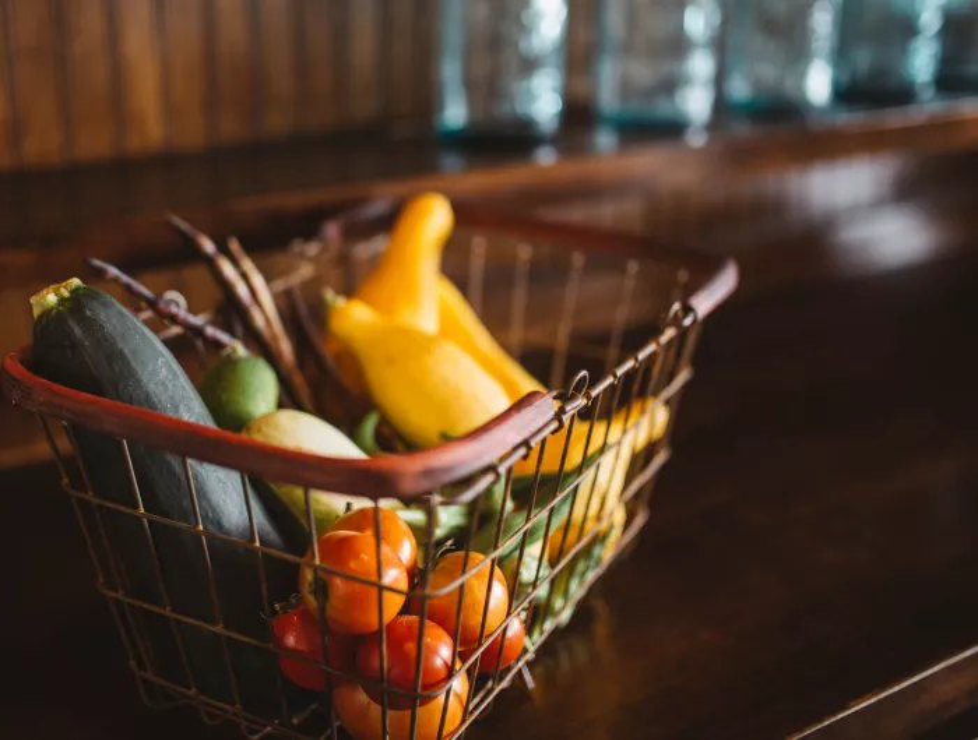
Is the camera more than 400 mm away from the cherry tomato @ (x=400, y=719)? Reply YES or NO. YES
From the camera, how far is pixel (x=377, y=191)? around 1019 mm
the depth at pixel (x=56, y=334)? around 706 mm
